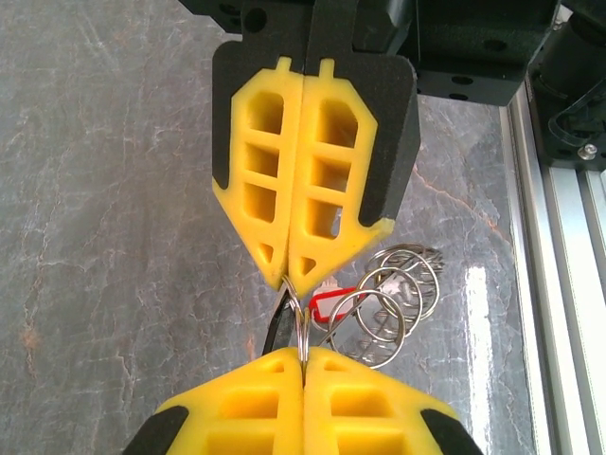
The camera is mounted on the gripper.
| the aluminium rail at (559, 284) distance from viewpoint | 27.9 cm |
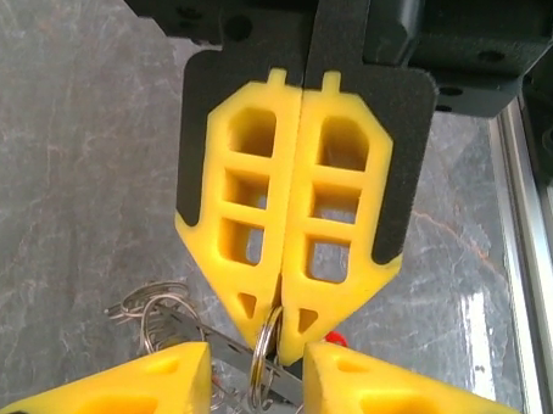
| the surface at (205, 307) distance from viewpoint | 32.2 cm |
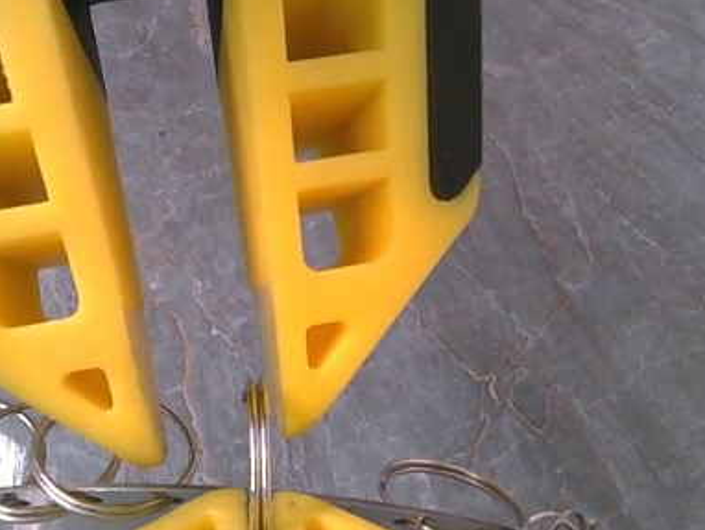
| the surface at (93, 283) distance from viewpoint | 7.8 cm |
